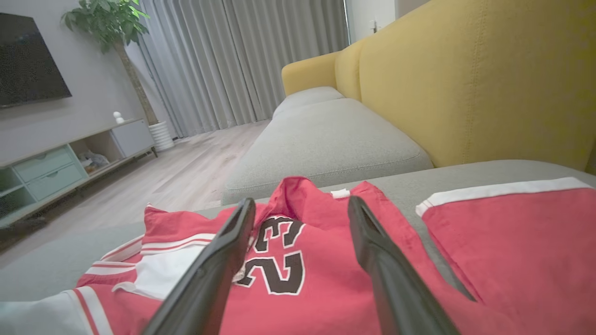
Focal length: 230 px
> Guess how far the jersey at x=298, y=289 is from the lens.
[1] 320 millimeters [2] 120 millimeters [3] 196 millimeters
[3]
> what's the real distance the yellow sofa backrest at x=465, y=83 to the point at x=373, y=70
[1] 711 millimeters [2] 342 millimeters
[1]
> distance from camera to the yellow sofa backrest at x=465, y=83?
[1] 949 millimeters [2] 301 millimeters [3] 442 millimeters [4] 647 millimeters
[3]
